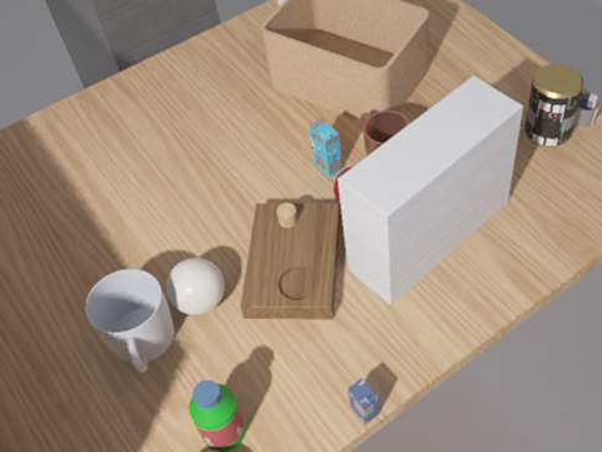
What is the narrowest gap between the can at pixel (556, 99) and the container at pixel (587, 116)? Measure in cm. 0.7 cm
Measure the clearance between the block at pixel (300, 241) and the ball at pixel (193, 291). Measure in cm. 2.5 cm
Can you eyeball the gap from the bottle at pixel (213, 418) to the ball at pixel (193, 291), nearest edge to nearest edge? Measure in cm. 12.9 cm
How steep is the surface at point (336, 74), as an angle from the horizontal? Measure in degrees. 90 deg
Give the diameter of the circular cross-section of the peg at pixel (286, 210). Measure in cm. 2.7 cm
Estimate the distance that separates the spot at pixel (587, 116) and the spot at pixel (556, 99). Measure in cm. 11.0 cm
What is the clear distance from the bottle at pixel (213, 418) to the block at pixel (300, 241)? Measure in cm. 12.9 cm
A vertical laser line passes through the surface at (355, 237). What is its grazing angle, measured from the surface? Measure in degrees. 0 deg
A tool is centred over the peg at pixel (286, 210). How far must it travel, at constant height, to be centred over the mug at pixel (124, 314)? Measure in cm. 24.8 cm
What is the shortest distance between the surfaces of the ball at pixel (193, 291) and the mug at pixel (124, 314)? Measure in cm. 0.6 cm
